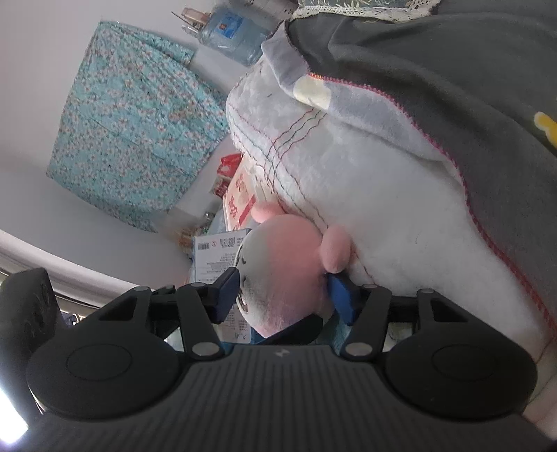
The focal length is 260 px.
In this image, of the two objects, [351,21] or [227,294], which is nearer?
[227,294]

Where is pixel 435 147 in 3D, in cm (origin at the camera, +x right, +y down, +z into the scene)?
(6.7, -3.0, 9.7)

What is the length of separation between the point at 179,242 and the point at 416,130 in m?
2.053

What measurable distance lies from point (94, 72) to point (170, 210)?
46.22 inches

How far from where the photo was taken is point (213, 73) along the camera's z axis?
1.357 m

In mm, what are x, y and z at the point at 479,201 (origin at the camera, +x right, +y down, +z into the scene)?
(74, -6, 78)

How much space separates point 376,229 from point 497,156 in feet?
0.207

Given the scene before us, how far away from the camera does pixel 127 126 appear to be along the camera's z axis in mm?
1412

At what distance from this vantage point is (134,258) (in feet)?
5.369

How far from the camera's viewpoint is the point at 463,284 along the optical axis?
0.240 ft

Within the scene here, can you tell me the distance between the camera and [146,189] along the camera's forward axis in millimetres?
1693

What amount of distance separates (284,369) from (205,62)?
163.9cm

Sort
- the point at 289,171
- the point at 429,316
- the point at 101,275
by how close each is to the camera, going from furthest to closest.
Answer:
the point at 101,275 → the point at 289,171 → the point at 429,316

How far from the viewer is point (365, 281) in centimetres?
11.0

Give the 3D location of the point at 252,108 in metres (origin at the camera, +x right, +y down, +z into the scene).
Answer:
(-0.034, -0.120, 0.272)

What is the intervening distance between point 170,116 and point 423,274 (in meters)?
1.692

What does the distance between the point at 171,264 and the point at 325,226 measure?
191.1 centimetres

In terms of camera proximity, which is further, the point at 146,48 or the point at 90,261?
the point at 90,261

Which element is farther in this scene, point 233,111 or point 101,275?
point 101,275

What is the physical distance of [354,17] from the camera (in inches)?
8.02

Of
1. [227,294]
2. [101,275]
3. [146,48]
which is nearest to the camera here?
[227,294]

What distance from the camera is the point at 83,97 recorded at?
47.45 inches

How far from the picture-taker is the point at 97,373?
0.133 ft
